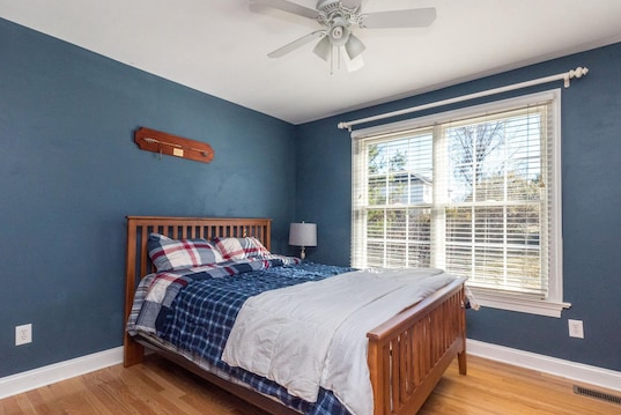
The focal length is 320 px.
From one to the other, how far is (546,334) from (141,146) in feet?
12.1

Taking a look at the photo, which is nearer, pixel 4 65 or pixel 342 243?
pixel 4 65

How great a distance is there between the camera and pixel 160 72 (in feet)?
9.41

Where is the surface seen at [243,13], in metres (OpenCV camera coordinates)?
(-0.43, -1.24, 2.06)

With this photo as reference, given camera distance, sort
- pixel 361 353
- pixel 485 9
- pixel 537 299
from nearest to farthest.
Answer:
pixel 361 353
pixel 485 9
pixel 537 299

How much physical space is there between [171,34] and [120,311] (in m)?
2.21

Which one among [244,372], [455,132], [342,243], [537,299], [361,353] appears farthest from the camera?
[342,243]

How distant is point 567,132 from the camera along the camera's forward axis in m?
2.53

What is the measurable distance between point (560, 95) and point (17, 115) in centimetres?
398

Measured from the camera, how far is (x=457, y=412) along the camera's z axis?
1952 millimetres

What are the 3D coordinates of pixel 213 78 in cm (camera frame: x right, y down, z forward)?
(-90, -120, 298)

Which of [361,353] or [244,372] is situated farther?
[244,372]

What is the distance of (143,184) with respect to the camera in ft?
9.20

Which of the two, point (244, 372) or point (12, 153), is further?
point (12, 153)

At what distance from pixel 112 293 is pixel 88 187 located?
870 millimetres

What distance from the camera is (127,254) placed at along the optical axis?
101 inches

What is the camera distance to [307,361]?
4.60ft

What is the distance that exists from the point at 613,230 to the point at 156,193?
11.9 feet

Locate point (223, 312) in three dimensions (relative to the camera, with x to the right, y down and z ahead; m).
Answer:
(-0.50, 0.61, 1.82)

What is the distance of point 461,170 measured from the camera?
3.02 meters

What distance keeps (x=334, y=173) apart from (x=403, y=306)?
8.04ft

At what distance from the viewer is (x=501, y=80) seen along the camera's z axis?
284cm

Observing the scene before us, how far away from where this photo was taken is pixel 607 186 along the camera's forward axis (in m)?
2.37
